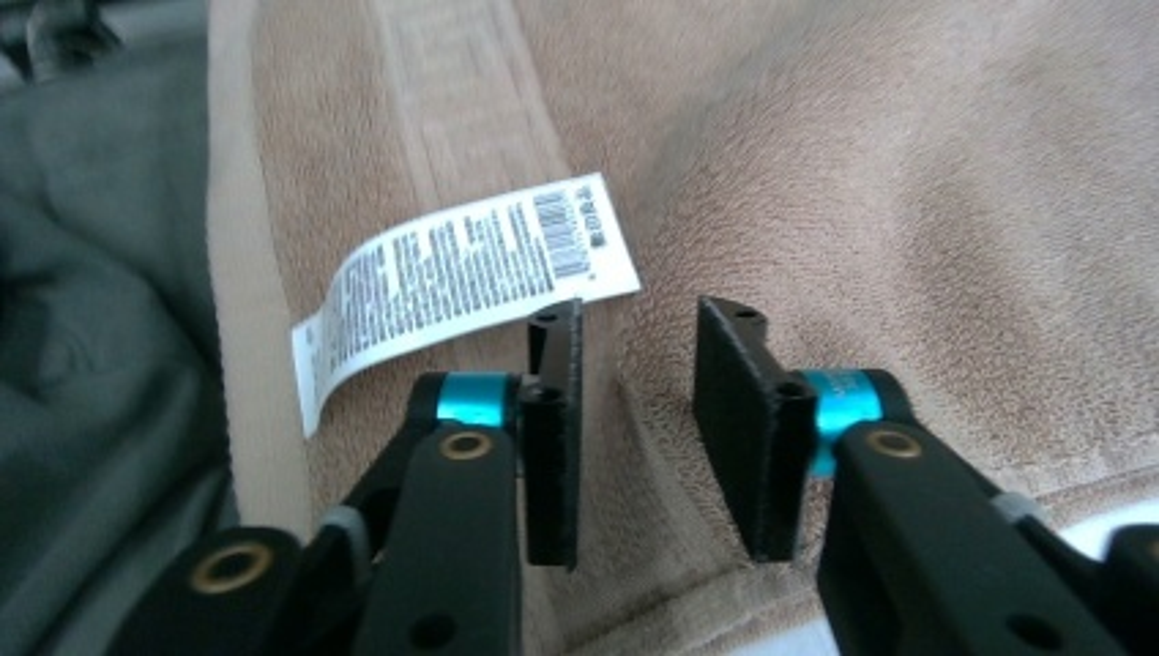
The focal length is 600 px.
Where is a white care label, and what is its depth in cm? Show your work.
Position in the image: (466, 280)
Edges: (293, 357), (613, 215)
Size in the image = sqrt((613 - 293)^2 + (357 - 215)^2) = 350 px
True size: about 9.3 cm
Distance from the camera = focal length * true size / size in the image = 600 * 9.3 / 350 = 15.9 cm
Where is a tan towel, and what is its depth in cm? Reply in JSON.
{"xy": [876, 176], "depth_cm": 16.7}
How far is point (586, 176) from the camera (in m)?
0.172
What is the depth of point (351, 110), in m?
0.187
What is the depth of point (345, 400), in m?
0.139
